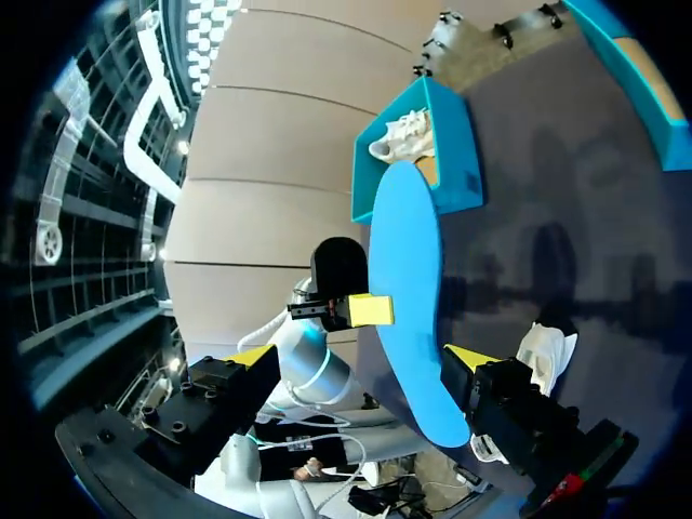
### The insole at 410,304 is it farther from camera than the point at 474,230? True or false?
false

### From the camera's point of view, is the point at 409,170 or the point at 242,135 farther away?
point at 242,135

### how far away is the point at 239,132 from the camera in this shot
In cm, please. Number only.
136.6

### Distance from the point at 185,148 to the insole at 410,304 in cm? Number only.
650.3

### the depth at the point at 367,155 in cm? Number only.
70.7

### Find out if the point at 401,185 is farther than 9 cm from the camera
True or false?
true

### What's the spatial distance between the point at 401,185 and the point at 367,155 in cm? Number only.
63.2

